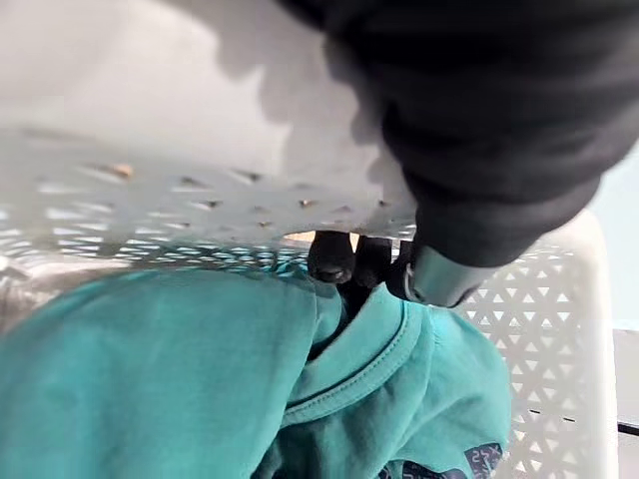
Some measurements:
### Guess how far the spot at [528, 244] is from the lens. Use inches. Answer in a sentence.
Relative to the camera, the spot at [528, 244] sits at a depth of 2.7 in.

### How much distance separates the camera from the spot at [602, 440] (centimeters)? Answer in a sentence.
The spot at [602, 440] appears at a camera distance of 15.8 cm.

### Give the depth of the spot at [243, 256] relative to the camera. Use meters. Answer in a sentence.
In this image, the depth of the spot at [243, 256] is roughly 0.116 m.

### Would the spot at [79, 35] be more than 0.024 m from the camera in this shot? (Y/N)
Y

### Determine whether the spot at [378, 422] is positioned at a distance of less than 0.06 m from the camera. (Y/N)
N

